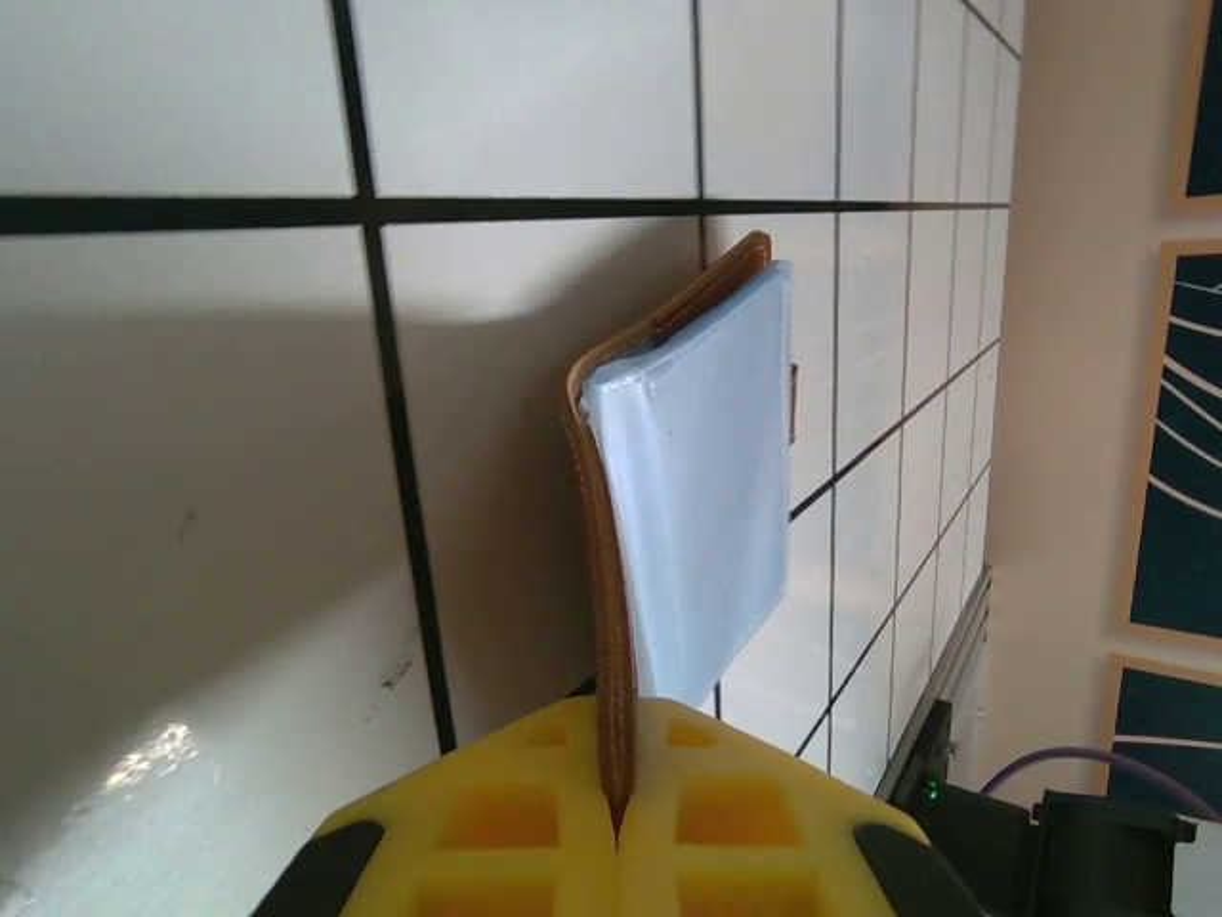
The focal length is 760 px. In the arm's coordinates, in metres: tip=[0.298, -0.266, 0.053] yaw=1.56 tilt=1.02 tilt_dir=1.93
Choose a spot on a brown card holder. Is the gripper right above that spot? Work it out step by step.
Brown card holder: at (749, 256)
Going straight down, the gripper lands at: (382, 659)
Error right in the image: about 0.099 m
Error up in the image: about 0.070 m
Image right, in the arm's axes = (cos(yaw), sin(yaw)) = (cos(1.56), sin(1.56)) = (0.011, 1.000)
Image up, in the arm's axes = (-sin(yaw), cos(yaw)) = (-1.000, 0.011)
Move = error right * image right + error up * image up = 0.099 * (0.011, 1.000) + 0.070 * (-1.000, 0.011) = (-0.069, 0.100) m
Goal = tip + move = (0.298, -0.266) + (-0.069, 0.100) = (0.229, -0.166) m
Distance to move = sqrt((-0.069)^2 + 0.100^2) = 0.121 m
Lined up (within 0.02 m)? 0.121 >= 0.02, so no
